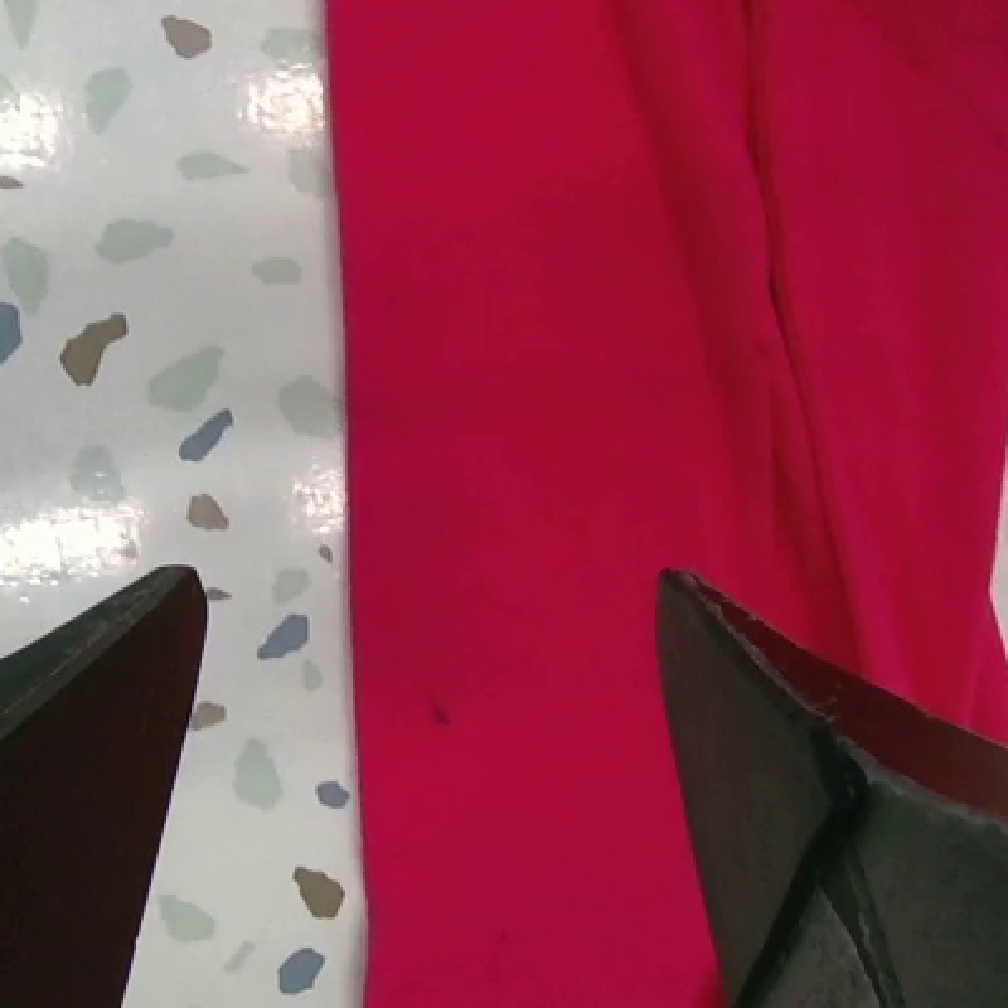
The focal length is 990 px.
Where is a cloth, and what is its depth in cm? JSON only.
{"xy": [691, 81], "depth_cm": 24.2}
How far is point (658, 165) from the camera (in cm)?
24.6
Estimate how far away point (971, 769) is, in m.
0.075
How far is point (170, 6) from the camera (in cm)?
22.1
